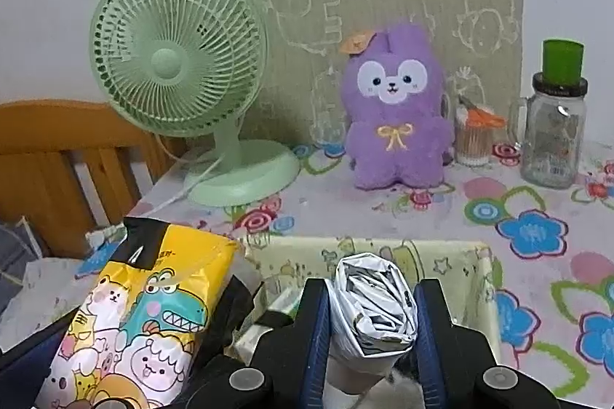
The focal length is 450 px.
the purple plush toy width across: 4.9 in
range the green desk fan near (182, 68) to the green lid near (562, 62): 16.9 in
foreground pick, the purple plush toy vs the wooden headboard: the purple plush toy
